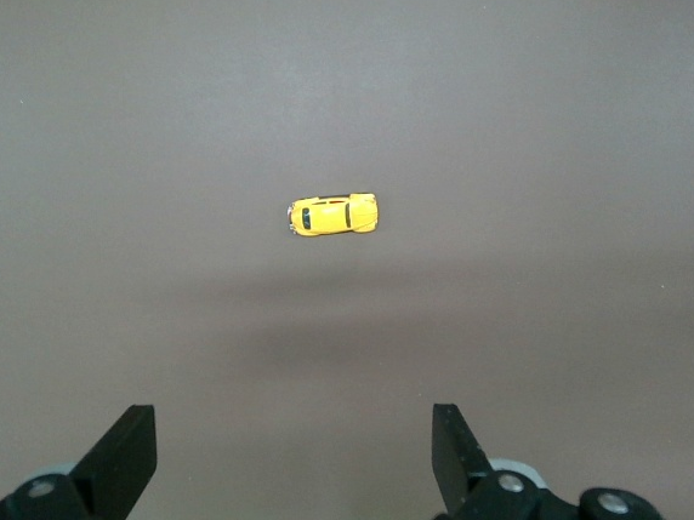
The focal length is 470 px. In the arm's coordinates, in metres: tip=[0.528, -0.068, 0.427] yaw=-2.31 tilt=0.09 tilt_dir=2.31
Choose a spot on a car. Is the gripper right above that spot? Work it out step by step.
Car: at (334, 213)
Spot straight below the gripper: (319, 226)
Gap right in the image ~ 0.018 m
Gap up in the image ~ 0.015 m
Image right, in the arm's axes = (cos(yaw), sin(yaw)) = (cos(-2.31), sin(-2.31)) = (-0.674, -0.739)
Image up, in the arm's axes = (-sin(yaw), cos(yaw)) = (0.739, -0.674)
Move = gap right * image right + gap up * image up = 0.018 * (-0.674, -0.739) + 0.015 * (0.739, -0.674) = (-0.001, -0.023) m
Goal = tip + move = (0.528, -0.068) + (-0.001, -0.023) = (0.527, -0.091) m
Length of the move = sqrt((-0.001)**2 + (-0.023)**2) = 0.023 m
Lined up (within 0.02 m)? 0.023 >= 0.02, so no
